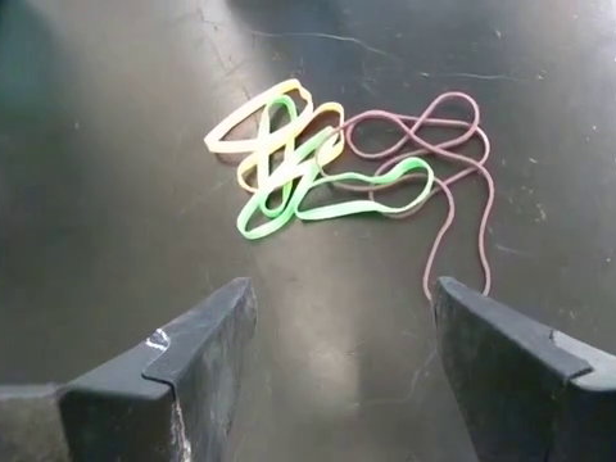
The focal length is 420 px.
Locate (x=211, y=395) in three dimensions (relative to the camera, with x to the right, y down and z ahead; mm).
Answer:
(-17, 29, 73)

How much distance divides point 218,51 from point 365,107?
122 millimetres

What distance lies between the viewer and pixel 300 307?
8.42 inches

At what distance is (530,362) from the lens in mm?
66

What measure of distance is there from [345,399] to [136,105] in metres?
0.24

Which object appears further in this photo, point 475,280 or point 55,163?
point 55,163

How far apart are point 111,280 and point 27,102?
18.8cm

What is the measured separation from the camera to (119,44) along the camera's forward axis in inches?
12.99

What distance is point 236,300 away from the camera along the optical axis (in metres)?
0.09

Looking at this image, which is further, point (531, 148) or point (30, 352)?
point (30, 352)

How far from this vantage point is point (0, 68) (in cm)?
35.9

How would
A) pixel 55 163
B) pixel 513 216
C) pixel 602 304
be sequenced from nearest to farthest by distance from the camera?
pixel 602 304, pixel 513 216, pixel 55 163

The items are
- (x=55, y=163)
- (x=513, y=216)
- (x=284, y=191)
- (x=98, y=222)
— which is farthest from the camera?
(x=55, y=163)

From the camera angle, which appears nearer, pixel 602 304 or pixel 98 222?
pixel 602 304

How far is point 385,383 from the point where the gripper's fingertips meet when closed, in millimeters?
99

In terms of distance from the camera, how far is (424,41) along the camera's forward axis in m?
0.26

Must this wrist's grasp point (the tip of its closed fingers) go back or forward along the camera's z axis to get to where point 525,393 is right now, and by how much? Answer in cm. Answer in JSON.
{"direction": "back", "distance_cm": 4.1}

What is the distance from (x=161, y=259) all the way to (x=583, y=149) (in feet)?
0.77

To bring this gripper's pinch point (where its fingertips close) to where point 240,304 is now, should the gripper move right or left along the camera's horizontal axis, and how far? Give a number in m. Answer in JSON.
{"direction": "left", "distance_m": 0.026}

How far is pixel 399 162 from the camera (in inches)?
9.04

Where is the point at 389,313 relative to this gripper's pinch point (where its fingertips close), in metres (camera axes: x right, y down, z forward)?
(0.027, 0.021, 0.093)

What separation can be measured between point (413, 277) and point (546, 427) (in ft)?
0.47

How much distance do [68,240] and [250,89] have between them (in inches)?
5.99

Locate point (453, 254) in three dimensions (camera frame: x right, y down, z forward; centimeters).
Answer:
(7.1, 1.2, 20.5)

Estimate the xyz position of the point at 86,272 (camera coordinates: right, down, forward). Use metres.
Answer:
(-0.134, 0.025, 0.255)

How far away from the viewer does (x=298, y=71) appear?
0.898ft

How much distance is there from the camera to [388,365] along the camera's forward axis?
193 mm
